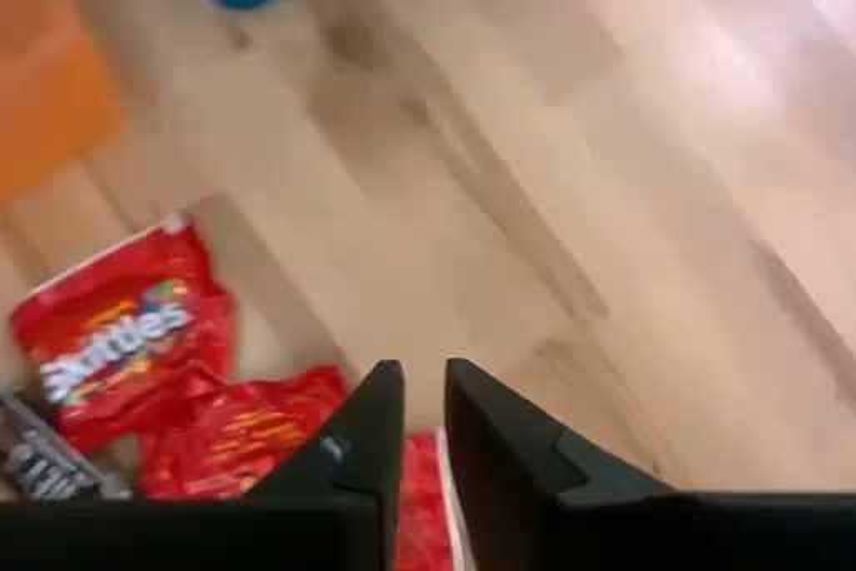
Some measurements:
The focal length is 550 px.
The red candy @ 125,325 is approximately 7 centimeters in width.
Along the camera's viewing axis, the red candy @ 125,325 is 20 centimeters out.
